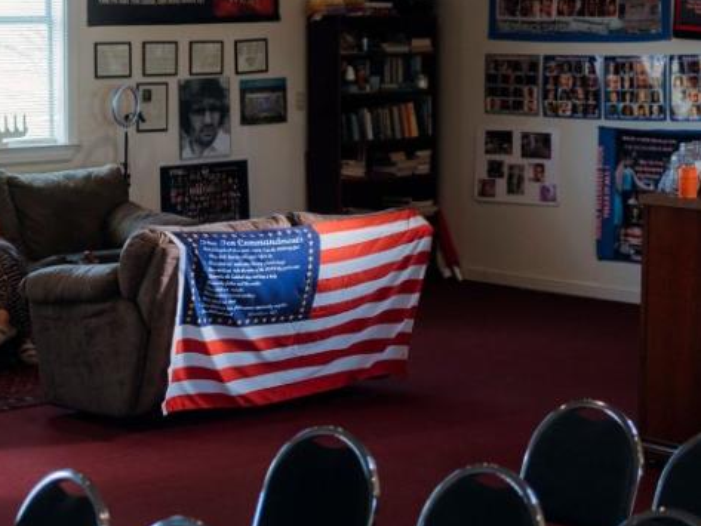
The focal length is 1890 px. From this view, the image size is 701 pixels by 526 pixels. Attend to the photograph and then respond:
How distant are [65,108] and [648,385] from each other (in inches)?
197

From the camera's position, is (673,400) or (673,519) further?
(673,400)

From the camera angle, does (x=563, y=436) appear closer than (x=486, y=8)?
Yes

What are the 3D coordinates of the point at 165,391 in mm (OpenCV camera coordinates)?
(-832, 580, 8487)

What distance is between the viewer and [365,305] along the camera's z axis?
9.20 metres

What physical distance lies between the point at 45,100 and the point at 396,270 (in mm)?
3403

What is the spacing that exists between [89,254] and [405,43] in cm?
362

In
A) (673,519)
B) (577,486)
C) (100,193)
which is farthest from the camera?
(100,193)

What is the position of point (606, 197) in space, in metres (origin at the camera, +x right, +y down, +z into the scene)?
(1.67, -0.42, 12.40)

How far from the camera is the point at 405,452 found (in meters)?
8.24

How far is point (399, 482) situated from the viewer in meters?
7.73

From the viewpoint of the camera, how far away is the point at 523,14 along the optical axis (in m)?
12.8

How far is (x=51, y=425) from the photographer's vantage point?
28.4 ft

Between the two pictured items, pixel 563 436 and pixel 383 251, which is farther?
pixel 383 251

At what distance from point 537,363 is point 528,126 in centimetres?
293

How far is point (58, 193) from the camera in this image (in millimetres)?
11198

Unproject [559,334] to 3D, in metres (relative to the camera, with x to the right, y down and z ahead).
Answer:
(1.23, 0.42, 11.20)

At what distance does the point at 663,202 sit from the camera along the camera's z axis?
7809 mm

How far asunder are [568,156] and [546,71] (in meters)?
0.59

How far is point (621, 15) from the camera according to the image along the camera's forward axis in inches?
480

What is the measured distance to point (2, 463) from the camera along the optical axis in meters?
7.95

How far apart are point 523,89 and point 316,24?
1.47 meters

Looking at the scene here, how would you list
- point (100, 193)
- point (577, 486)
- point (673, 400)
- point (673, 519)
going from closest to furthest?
point (673, 519) < point (577, 486) < point (673, 400) < point (100, 193)
